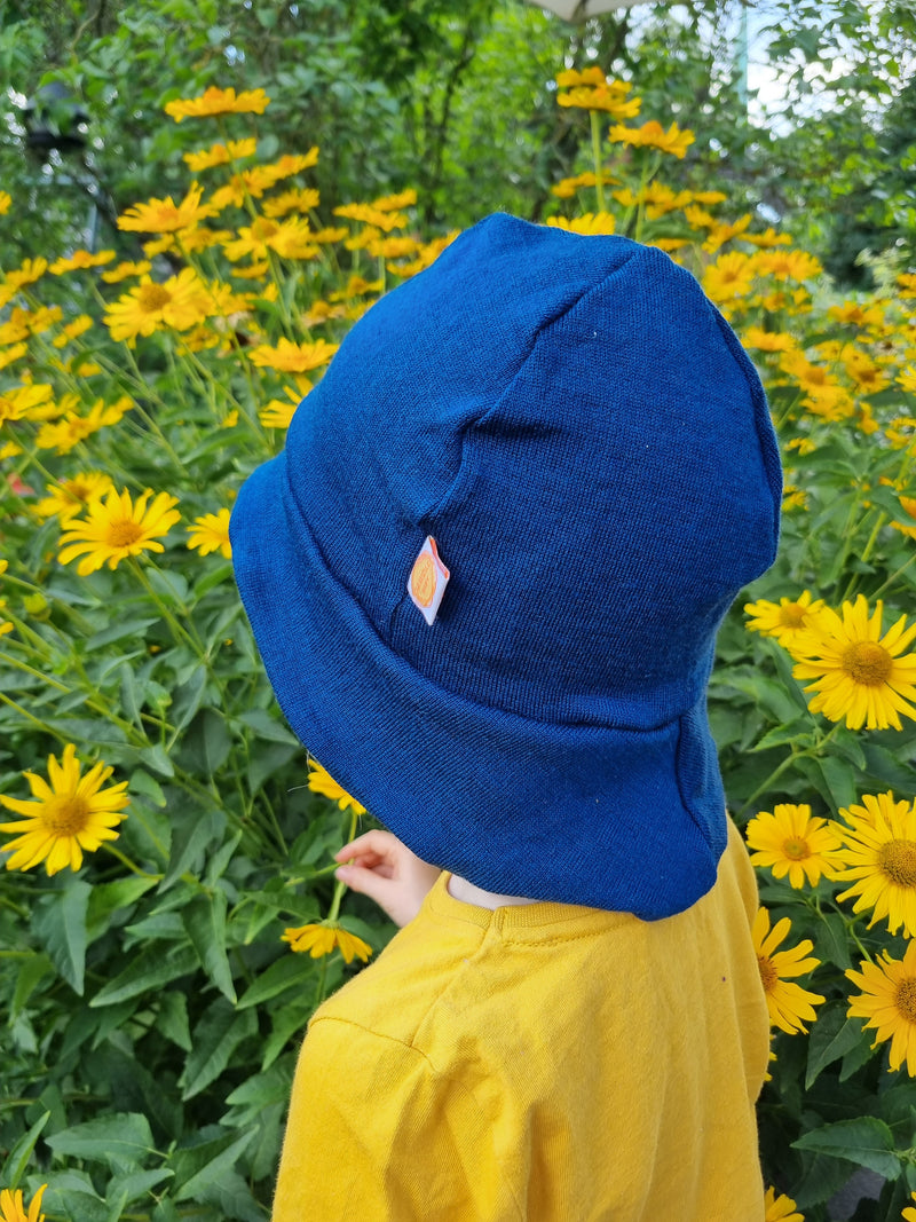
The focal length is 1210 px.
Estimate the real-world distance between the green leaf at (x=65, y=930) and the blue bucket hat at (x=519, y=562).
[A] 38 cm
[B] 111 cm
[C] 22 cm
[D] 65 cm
A
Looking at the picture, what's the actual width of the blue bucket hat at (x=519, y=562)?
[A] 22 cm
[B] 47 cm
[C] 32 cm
A
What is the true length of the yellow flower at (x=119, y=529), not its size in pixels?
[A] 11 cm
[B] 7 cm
B
